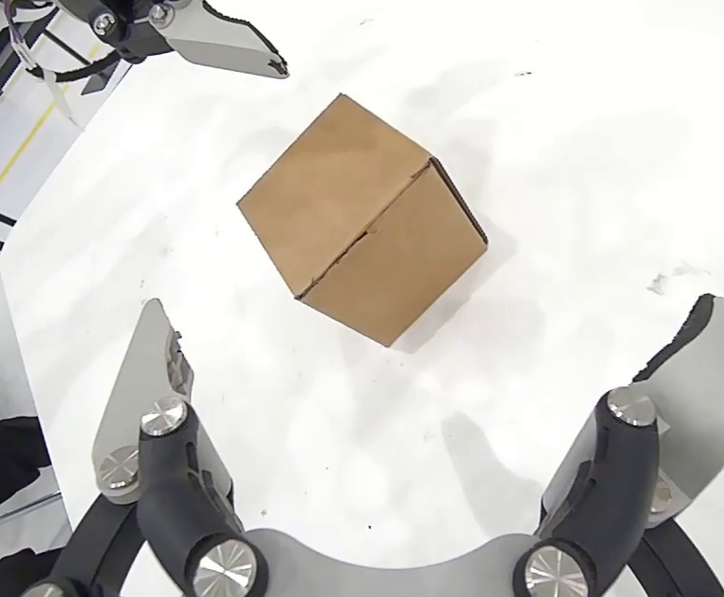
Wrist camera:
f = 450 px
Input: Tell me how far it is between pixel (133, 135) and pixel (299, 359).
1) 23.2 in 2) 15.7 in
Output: 2) 15.7 in
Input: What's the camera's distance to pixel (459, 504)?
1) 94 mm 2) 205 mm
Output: 2) 205 mm
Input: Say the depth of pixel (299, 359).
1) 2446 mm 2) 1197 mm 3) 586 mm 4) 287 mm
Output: 4) 287 mm
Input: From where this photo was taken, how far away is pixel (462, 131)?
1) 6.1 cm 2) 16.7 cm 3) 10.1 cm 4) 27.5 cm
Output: 4) 27.5 cm
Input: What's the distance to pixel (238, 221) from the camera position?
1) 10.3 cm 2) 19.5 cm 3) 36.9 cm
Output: 3) 36.9 cm
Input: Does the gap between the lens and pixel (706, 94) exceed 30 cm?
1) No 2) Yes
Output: 1) No
